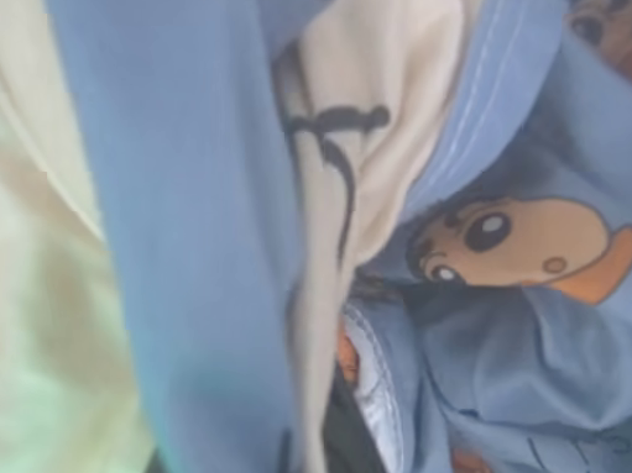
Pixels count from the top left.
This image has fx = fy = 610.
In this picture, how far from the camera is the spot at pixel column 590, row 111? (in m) around 0.100 m
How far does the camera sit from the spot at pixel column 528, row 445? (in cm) around 13.2 cm
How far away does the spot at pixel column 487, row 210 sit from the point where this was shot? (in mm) around 107 mm
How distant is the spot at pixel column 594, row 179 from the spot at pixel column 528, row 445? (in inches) around 2.4 in
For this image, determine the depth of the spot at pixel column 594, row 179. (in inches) around 4.0 in
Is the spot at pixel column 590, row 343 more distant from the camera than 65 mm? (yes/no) yes
